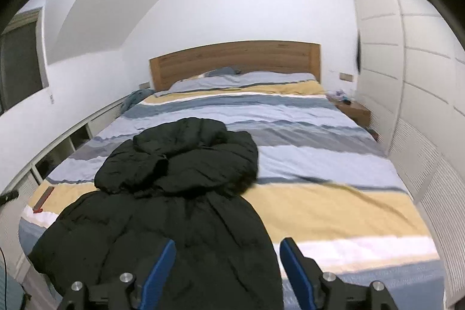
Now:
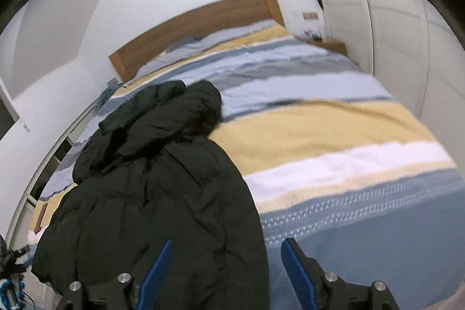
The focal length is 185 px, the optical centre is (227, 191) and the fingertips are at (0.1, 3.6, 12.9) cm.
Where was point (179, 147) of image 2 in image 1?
[223, 204]
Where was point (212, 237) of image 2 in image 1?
[249, 296]
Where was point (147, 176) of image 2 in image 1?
[188, 222]
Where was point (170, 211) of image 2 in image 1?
[213, 265]
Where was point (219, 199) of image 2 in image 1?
[258, 268]
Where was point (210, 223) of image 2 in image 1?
[250, 286]
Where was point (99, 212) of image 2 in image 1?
[131, 239]
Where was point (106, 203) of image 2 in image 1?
[140, 234]
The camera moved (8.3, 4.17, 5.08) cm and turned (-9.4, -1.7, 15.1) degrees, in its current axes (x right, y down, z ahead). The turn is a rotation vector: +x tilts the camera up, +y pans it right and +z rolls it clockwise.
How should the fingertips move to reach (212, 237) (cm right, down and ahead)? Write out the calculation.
Match in image 1: (249, 296)
Lens distortion: too large to triangulate
Estimated depth ~ 18.9 cm
Right of the camera ~ -1.6 cm
Down from the camera ~ 4.9 cm
From the fingertips = (right, down, depth) - fingertips = (-1.6, 4.9, 18.9) - (0.1, 3.6, 12.9) = (-1.7, 1.3, 6.0) cm
Between the fingers? no
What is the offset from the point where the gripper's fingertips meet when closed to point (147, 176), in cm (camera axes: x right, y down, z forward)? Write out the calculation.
Match in image 1: (188, 222)
Lens distortion: too large to triangulate
Estimated depth ~ 29.0 cm
Right of the camera ~ -13.4 cm
Down from the camera ~ -2.4 cm
From the fingertips = (right, down, depth) - fingertips = (-13.4, -2.4, 29.0) - (0.1, 3.6, 12.9) = (-13.5, -6.0, 16.1) cm
Between the fingers? no
